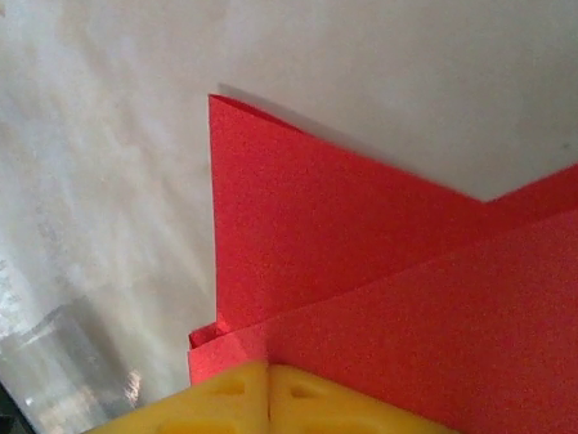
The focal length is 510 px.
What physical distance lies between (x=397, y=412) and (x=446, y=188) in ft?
0.116

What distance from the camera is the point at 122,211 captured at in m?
0.115

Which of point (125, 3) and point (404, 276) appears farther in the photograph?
point (125, 3)

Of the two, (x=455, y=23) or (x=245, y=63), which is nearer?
(x=455, y=23)

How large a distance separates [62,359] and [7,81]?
12.6cm

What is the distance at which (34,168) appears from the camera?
0.149m

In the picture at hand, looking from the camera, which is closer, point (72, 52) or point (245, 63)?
point (245, 63)

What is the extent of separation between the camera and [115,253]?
0.419ft

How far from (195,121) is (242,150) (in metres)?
0.013

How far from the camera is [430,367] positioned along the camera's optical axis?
0.064 meters

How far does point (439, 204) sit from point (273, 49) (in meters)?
0.029

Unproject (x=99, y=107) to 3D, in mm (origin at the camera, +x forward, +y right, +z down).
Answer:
(104, -40, -23)

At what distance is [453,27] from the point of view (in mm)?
47

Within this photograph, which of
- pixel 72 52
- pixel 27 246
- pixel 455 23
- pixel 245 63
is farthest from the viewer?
pixel 27 246

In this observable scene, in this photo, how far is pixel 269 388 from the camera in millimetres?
80

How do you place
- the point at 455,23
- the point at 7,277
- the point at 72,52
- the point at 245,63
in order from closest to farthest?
the point at 455,23
the point at 245,63
the point at 72,52
the point at 7,277

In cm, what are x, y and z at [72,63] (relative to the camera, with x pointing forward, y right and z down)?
(10.6, -4.6, -3.3)

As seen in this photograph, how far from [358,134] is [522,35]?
0.021m

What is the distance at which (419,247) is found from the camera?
59 mm

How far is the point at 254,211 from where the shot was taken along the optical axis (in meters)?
0.078

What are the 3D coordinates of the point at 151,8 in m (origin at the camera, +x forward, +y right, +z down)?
(0.079, -0.022, -0.033)

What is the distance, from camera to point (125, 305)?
0.137m

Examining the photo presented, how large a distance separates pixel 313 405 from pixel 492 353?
0.092ft
